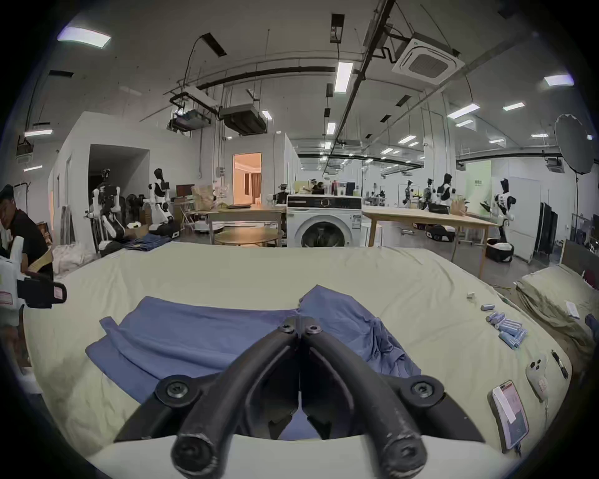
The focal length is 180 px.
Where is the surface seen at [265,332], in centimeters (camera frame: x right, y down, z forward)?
(-7.2, 19.5, 33.5)

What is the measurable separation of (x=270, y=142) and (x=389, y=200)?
17.592ft

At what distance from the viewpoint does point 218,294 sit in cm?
48.1

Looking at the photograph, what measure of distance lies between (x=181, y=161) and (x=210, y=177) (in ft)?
3.939

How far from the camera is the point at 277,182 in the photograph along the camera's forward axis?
6107 millimetres

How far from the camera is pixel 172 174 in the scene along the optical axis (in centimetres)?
430.7

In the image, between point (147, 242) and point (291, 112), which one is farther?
point (291, 112)

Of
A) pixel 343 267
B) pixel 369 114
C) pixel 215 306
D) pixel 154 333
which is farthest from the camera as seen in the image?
pixel 369 114

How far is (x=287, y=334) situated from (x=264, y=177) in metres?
6.499

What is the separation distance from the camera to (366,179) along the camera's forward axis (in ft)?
23.969

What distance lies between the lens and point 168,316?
1.114ft

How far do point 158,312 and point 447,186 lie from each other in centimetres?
465.7

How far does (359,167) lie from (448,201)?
516.9 cm

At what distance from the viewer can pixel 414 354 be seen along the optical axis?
256mm

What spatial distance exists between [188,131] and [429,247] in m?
7.993

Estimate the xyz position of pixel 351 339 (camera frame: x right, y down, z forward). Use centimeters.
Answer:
(10.2, 19.6, 30.2)

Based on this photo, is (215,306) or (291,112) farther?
(291,112)

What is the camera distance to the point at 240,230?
6.646 feet

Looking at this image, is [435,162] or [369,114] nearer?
[435,162]

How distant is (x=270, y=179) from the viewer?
19.912 ft

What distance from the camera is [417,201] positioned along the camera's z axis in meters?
5.421

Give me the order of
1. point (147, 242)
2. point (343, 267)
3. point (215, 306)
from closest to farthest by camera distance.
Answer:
point (215, 306) → point (343, 267) → point (147, 242)

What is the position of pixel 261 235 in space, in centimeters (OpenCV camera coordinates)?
(-39.3, -4.5, 181.6)
